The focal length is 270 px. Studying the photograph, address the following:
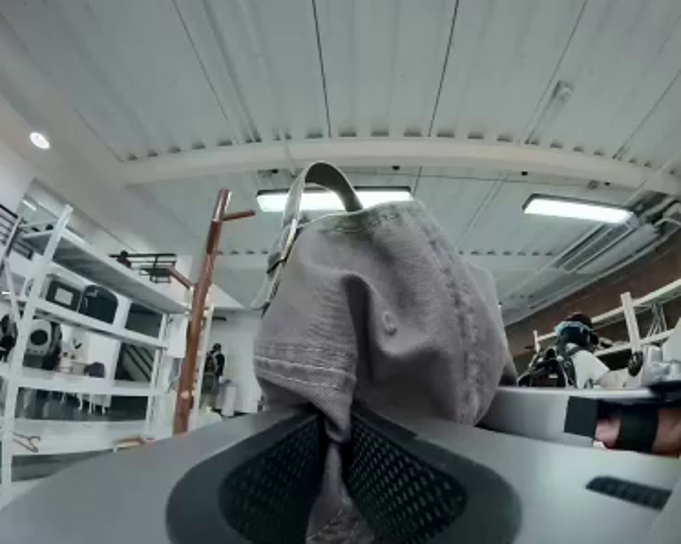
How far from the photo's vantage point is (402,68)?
55.51 inches

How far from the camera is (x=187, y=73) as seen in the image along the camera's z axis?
54.92 inches

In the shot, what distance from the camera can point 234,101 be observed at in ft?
5.35

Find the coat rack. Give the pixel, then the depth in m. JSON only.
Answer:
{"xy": [194, 325], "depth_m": 0.589}

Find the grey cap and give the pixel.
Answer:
(386, 291)

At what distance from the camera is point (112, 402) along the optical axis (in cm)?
337.0

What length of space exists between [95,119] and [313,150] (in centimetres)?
183.9

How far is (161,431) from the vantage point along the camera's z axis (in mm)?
2076

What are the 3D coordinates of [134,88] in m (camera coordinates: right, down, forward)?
(-1.442, -1.283, 1.424)

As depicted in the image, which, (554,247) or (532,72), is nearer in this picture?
(532,72)

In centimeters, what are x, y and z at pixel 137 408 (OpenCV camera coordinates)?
(-329.2, 226.1, 364.4)

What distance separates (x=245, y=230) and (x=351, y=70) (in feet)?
7.59

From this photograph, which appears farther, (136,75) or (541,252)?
(541,252)

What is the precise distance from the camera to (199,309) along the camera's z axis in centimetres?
61.0

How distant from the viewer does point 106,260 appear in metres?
1.52

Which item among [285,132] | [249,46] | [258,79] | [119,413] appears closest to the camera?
[249,46]

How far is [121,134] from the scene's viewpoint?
1780mm

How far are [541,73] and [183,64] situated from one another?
7.435 feet

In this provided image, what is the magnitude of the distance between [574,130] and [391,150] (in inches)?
58.72
